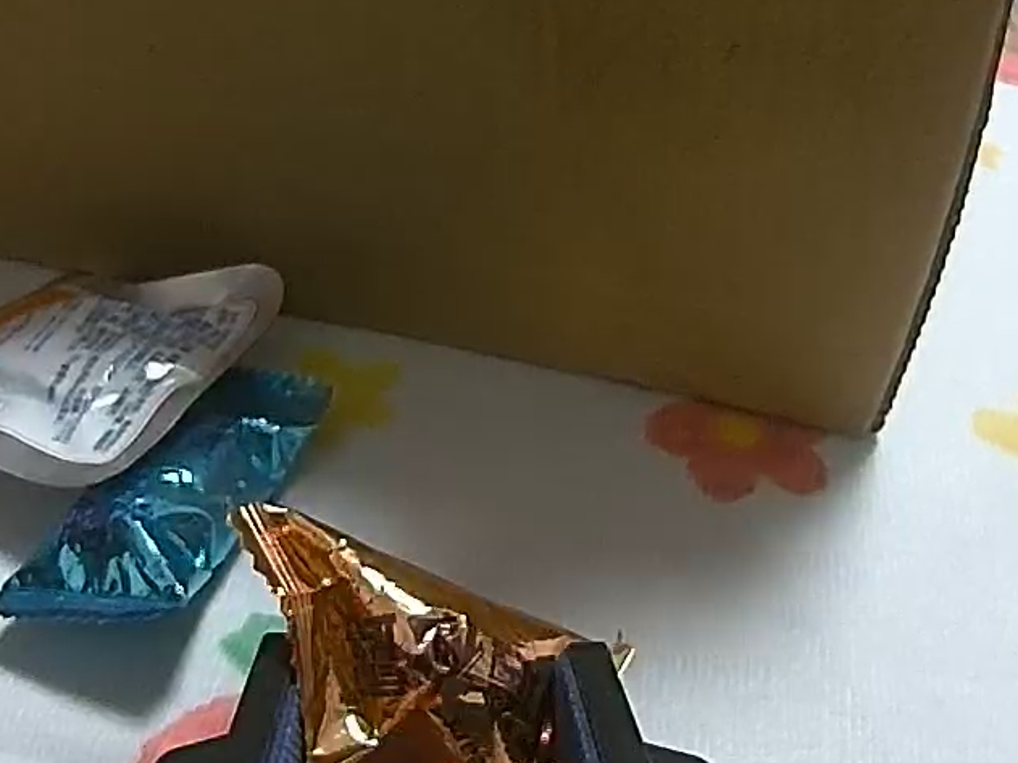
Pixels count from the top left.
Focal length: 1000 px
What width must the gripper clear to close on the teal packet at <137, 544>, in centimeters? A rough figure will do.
2

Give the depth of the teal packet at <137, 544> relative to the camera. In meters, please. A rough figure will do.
0.14

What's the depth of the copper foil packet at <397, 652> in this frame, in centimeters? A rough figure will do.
11

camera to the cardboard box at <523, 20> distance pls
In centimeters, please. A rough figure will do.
14

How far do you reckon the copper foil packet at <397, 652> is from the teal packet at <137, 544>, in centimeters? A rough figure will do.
5

